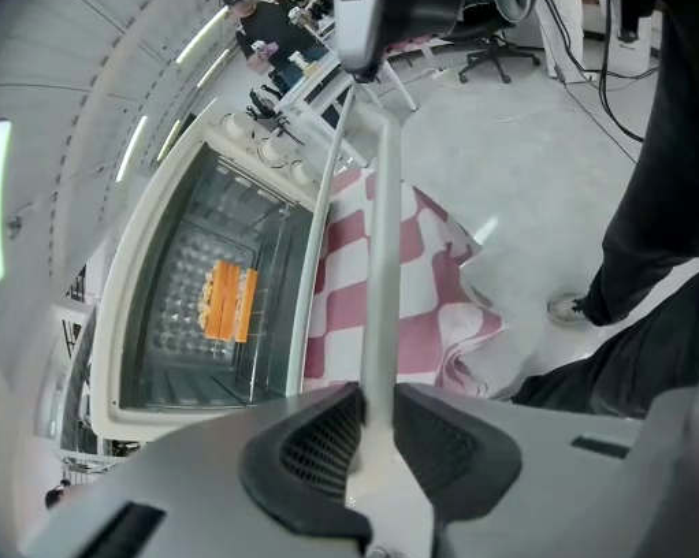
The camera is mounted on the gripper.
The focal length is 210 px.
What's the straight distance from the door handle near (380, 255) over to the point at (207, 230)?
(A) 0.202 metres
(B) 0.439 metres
(B)
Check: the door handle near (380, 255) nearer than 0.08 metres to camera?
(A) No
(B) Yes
(A)
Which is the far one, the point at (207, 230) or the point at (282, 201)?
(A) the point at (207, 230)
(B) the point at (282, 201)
(A)
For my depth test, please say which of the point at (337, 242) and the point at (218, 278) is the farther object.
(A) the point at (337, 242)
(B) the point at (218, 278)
(A)
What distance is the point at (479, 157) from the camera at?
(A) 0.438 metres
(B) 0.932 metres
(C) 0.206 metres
(B)
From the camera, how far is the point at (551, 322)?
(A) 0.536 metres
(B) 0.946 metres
(A)
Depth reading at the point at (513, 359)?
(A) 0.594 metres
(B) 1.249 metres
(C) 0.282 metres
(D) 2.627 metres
(A)
